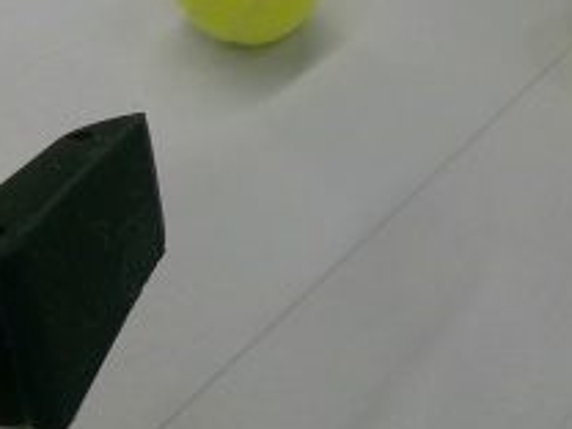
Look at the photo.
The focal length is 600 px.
pixel column 12, row 276 camera depth: 0.07 m
distance between pixel column 12, row 276 and pixel column 180, row 314: 0.14 m
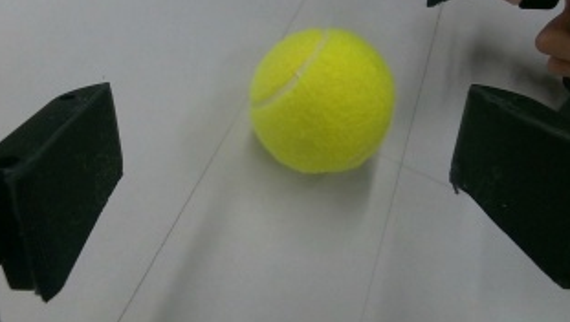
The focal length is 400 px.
pixel column 327, row 112 camera depth: 0.16 m
distance between pixel column 371, row 304 and pixel column 134, row 258: 0.11 m
